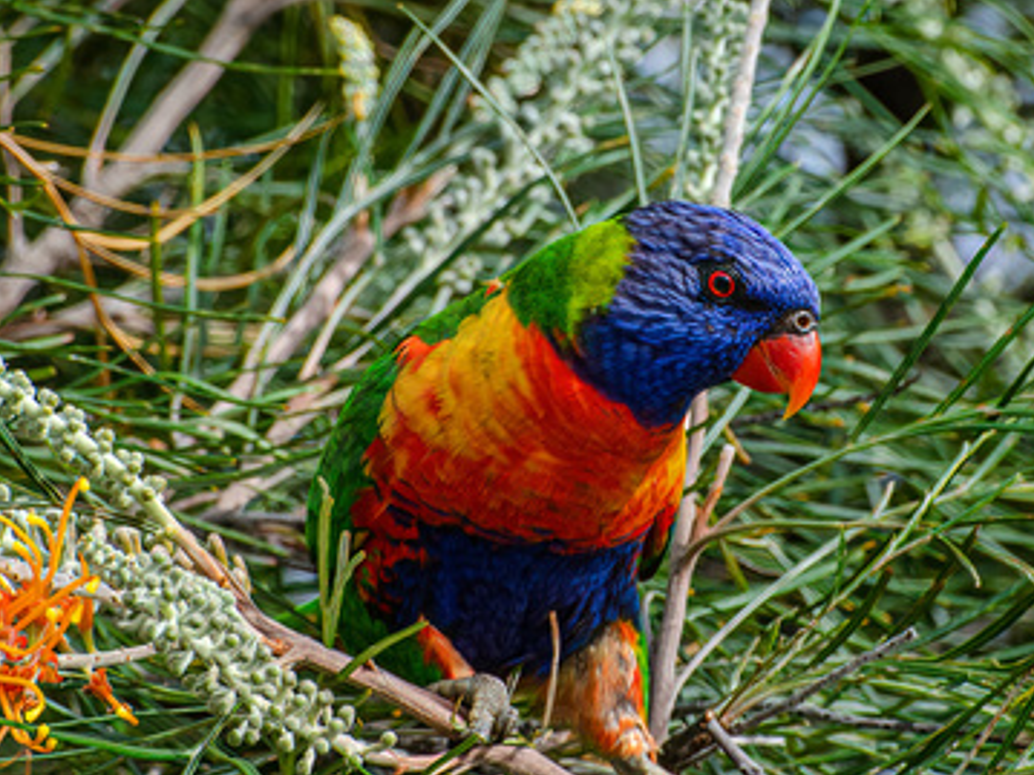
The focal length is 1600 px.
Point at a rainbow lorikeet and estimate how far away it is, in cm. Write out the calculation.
Pixel: (557, 450)
Edges: (396, 669), (730, 214)
Apparent size = √((730 - 396)² + (669 - 214)²) = 564 px
Physical size ≈ 14.5 cm
Depth = focal length × physical size / apparent size = 1600 × 14.5 / 564 = 41.1 cm
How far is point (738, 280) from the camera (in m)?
0.395
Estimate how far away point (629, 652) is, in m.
0.446
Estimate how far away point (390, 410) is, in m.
0.416
